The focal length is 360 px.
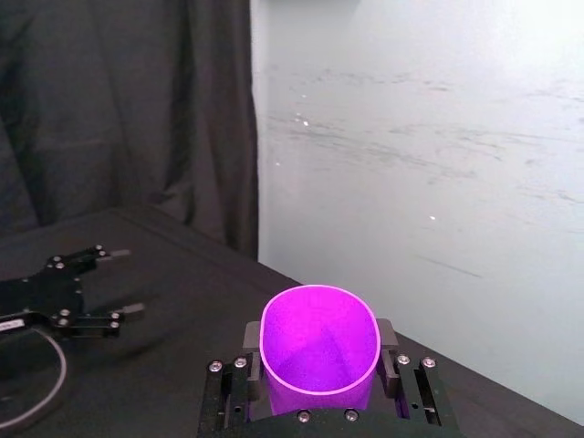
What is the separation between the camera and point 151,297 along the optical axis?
0.52 m

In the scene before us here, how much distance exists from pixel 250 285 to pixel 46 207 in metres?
0.48

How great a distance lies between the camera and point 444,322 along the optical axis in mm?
744

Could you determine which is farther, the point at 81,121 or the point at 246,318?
the point at 81,121

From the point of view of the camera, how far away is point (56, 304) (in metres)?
0.33

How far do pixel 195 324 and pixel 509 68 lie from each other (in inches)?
23.23

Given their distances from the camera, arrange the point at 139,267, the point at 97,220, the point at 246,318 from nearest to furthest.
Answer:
the point at 246,318, the point at 139,267, the point at 97,220

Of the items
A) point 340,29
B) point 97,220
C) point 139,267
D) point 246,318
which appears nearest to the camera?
point 246,318

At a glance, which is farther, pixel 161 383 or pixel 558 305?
pixel 558 305

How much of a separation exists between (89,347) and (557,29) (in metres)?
0.74

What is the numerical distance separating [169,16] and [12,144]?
388 mm

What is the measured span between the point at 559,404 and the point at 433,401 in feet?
2.33

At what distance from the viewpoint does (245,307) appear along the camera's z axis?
505 mm

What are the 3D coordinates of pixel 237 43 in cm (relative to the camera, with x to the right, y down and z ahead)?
(-12.9, -40.5, 79.8)

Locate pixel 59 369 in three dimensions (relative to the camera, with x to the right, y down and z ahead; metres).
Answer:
(-0.263, 0.161, 0.396)

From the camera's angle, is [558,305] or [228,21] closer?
[558,305]

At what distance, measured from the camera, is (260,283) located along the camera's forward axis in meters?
0.56

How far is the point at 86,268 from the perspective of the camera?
38.8cm

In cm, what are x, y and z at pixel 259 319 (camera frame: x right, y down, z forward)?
(-4.8, 12.8, 48.2)

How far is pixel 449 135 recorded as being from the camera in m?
0.63

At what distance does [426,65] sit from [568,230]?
35.2cm

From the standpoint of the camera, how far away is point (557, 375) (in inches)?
24.90

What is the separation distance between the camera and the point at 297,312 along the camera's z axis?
0.19m
